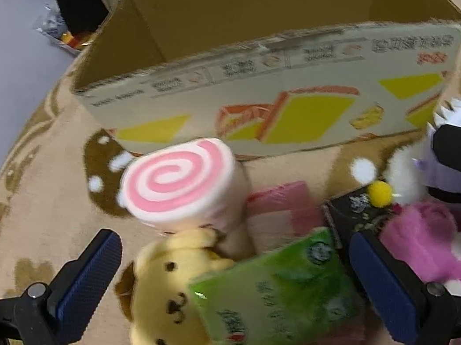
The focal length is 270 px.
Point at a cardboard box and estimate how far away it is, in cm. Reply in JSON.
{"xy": [284, 48], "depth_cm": 11.8}
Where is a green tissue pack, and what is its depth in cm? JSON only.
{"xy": [279, 300], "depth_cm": 11.0}
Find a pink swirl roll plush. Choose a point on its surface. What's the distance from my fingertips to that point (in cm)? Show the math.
Where the fingertips would meet: pixel (235, 224), depth ≈ 13.1 cm
Pink swirl roll plush: pixel (189, 185), depth ≈ 15.5 cm
Forward = object depth − fingertip depth = 15.5 − 13.1 = 2.4 cm
Right of the fingertips ≈ -2.6 cm
Down from the fingertips ≈ -1.7 cm
Straight-line distance = √(forward² + right² + down²) = √(2.4² + (-2.6)² + (-1.7)²) = 3.9 cm
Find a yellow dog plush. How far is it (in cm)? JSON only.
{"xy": [170, 341], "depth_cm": 11.9}
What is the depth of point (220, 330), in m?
0.105
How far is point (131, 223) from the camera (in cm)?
21.1
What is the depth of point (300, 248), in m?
0.118
